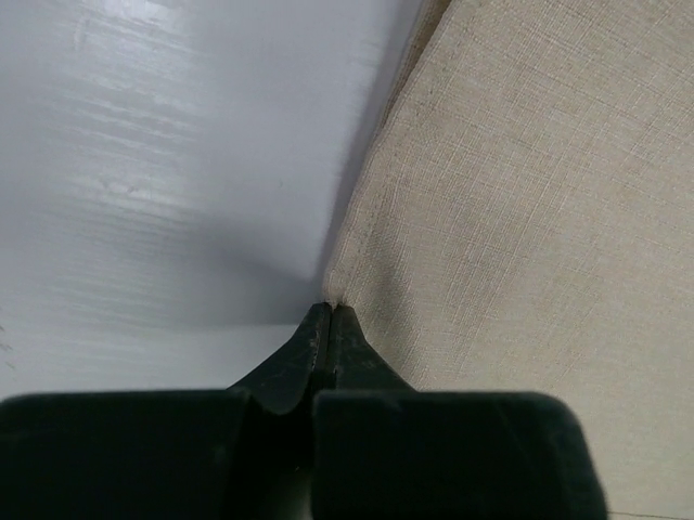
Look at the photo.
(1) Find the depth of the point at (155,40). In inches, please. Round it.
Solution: 4 in
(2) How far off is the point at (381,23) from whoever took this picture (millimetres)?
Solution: 109 mm
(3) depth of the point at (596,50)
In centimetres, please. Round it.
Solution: 12 cm
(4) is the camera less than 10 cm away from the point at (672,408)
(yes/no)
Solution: no
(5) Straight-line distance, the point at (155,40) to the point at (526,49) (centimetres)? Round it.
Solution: 10 cm
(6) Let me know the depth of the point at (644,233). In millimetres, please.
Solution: 154 mm
